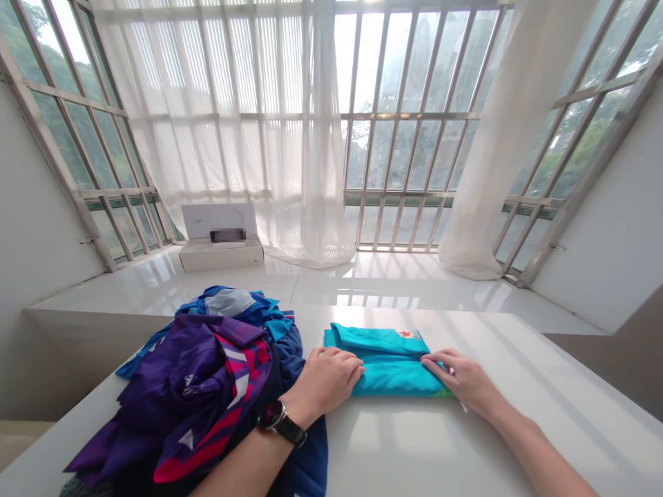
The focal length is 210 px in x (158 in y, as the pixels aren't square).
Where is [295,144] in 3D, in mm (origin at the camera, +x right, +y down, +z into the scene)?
(-161, -608, 934)

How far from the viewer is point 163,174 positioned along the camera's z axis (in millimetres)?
1016

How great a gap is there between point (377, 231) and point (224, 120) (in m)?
0.994

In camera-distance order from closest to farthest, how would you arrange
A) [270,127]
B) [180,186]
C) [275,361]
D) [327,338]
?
[275,361] → [327,338] → [270,127] → [180,186]

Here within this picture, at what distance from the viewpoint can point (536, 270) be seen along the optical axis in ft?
2.820

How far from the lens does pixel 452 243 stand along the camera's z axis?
3.417 feet

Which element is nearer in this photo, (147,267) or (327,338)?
(327,338)

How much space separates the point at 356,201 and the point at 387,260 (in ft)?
1.579

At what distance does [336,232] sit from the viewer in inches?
43.48

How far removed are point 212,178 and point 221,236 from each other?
410 millimetres

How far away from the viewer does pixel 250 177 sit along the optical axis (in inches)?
41.18

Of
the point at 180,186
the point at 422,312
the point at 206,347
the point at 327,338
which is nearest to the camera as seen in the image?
the point at 206,347

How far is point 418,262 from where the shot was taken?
1246 mm

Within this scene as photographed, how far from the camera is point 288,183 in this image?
3.286ft

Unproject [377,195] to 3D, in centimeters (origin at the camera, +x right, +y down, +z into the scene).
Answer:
(23.0, -35.4, 110.0)

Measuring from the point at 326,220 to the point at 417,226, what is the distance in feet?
1.717

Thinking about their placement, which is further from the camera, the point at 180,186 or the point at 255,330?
the point at 180,186

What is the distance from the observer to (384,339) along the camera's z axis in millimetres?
463

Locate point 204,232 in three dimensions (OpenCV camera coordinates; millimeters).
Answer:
(-655, -110, 1057)

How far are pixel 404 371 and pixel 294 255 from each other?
0.828 meters

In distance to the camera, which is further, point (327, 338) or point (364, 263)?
point (364, 263)

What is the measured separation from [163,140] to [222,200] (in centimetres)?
41.0

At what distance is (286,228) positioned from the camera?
1109 mm
